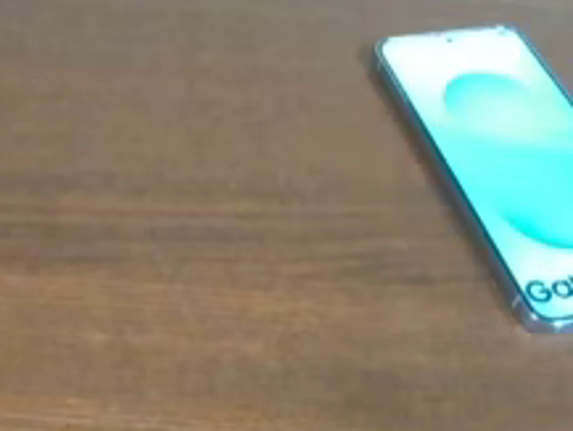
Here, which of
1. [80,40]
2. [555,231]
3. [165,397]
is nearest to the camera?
[165,397]

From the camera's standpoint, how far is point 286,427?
26.5 cm

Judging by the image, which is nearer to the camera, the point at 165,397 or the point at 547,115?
the point at 165,397

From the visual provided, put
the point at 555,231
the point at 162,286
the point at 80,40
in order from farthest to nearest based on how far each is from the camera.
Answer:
1. the point at 80,40
2. the point at 555,231
3. the point at 162,286

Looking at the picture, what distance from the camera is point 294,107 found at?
35.8 centimetres

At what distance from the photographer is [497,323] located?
30.7 cm

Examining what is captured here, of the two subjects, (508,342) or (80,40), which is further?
(80,40)

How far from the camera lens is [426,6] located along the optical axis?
0.42 m

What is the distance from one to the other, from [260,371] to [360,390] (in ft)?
0.11

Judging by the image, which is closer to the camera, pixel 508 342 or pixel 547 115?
pixel 508 342

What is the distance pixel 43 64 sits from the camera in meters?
0.35

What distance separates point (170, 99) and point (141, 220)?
65mm

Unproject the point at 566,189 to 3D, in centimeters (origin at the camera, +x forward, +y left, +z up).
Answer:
(34.4, -10.4, 1.0)

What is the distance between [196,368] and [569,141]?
18.3cm

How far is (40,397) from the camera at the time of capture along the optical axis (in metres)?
0.25

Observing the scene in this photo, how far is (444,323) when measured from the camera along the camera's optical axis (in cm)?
30.2

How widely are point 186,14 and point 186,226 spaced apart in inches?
4.81

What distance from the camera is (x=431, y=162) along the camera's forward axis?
1.155 ft

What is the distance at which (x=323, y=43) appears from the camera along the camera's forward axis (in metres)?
0.39

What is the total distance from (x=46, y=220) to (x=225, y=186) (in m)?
0.07

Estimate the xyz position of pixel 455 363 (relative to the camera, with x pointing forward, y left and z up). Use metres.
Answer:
(0.293, -0.054, -0.049)

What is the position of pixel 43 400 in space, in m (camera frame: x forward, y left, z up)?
(0.253, 0.074, -0.056)

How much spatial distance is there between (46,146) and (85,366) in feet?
0.32
